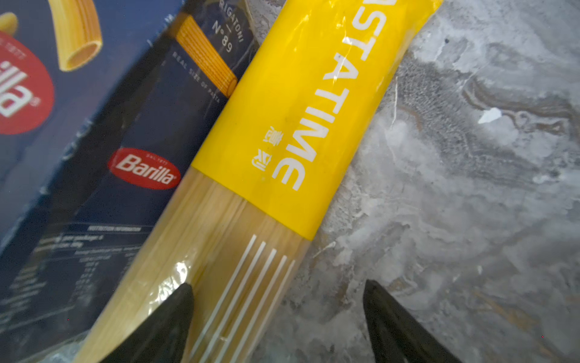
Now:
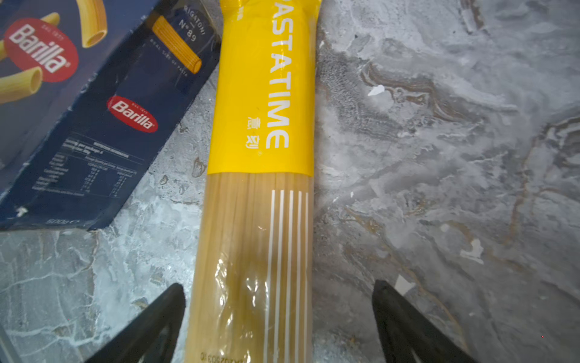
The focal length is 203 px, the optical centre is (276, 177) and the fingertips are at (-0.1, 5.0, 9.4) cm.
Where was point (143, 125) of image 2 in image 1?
[161, 182]
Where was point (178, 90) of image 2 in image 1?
[206, 123]
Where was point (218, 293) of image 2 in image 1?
out of view
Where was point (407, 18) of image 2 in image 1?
[515, 16]
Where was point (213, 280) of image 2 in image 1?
out of view
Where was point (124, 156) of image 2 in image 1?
[135, 231]
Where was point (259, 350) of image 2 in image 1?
out of view
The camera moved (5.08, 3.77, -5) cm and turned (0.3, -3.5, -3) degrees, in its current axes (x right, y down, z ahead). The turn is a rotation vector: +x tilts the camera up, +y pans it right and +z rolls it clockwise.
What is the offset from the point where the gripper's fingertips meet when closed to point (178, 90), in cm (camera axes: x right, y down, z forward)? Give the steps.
In image 1: (206, 123)
Lens distortion: small
Corrected for the turn = (206, 123) rotated by (-0.3, 3.5, 3) degrees = (222, 122)
Disparity in x = 222 - 178 = 44 px
Pixels from centre = 222 - 276 = -54 px
Depth = (focal length * move right - pixels from centre * move ahead) / disparity = (203 * 5.08 - (-54) * (-5)) / 44 = (1031.24 - 270) / 44 = 761.24 / 44 = 17.3 cm
Right of the camera: about -8.3 cm
Down from the camera: about -7.0 cm
Offset = (right, down, depth) - fingertips = (-8.3, -7.0, 17.3) - (-0.1, 5.0, 9.4) = (-8.2, -12.0, 7.9) cm
Would closing now pinch that exact spot? no
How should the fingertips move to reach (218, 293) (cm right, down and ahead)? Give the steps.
In image 1: out of view, so can't triangulate
Depth: about 10.9 cm
Right of the camera: about -3.1 cm
Down from the camera: about 5.8 cm
Offset = (right, down, depth) - fingertips = (-3.1, 5.8, 10.9) - (-0.1, 5.0, 9.4) = (-3.0, 0.8, 1.5) cm
Would closing now pinch that exact spot? maybe
